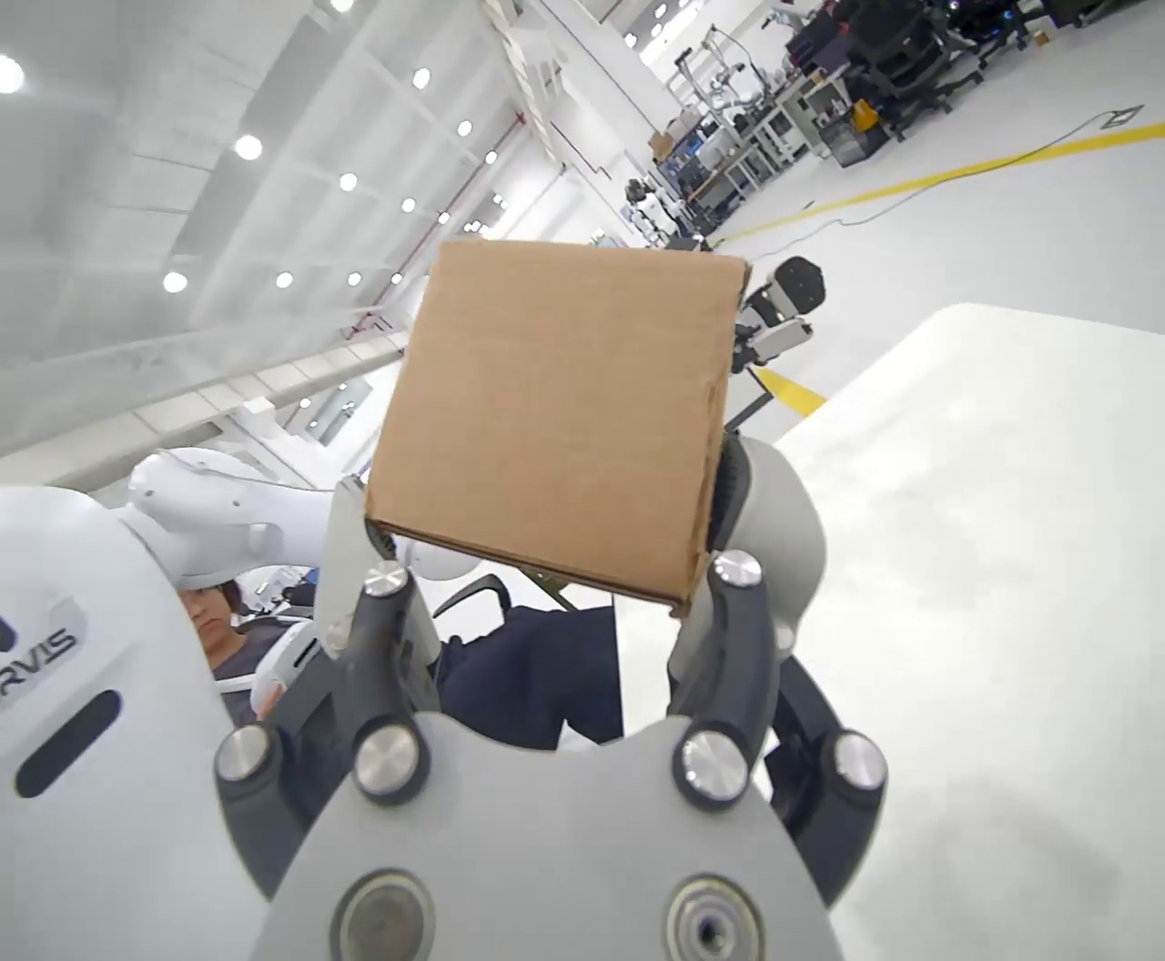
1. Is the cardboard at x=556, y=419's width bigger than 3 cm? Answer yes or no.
yes
